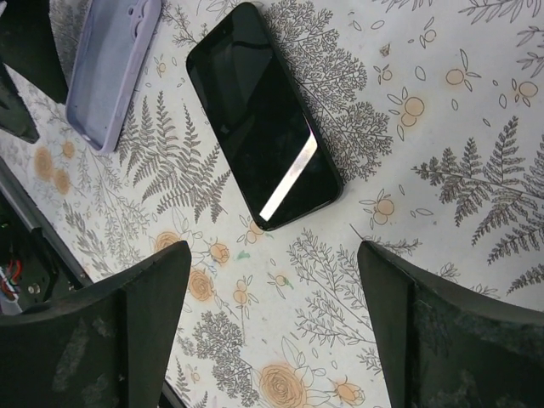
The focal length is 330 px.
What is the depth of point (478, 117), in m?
0.174
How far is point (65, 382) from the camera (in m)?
0.065
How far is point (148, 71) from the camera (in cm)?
28.5
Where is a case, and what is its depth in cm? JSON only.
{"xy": [115, 68], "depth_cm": 30.3}
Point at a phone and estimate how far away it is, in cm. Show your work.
Location: (263, 115)
Edges: (216, 25), (304, 215)
Apparent size = √((304 - 216)² + (215 - 25)²) = 209 px
Actual size ≈ 14.7 cm
Distance = focal length · actual size / apparent size = 330 · 14.7 / 209 = 23.2 cm
